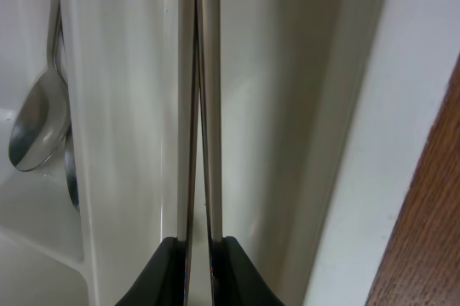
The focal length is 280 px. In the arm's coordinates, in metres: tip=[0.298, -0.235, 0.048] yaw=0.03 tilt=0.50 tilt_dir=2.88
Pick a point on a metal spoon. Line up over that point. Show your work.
Metal spoon: pixel (42, 123)
Where the gripper would land: (249, 192)
Offset right in the image: about -0.133 m
Offset up in the image: about 0.024 m
Image right, in the arm's axes = (cos(yaw), sin(yaw)) = (cos(0.03), sin(0.03)) = (1.000, 0.030)
Image up, in the arm's axes = (-sin(yaw), cos(yaw)) = (-0.030, 1.000)
Move = offset right * image right + offset up * image up = -0.133 * (1.000, 0.030) + 0.024 * (-0.030, 1.000) = (-0.134, 0.020) m
Target = tip + move = (0.298, -0.235) + (-0.134, 0.020) = (0.164, -0.215) m
Distance to move = sqrt((-0.134)^2 + 0.020^2) = 0.135 m
Already lined up (within 0.02 m)? 0.135 >= 0.02, so no
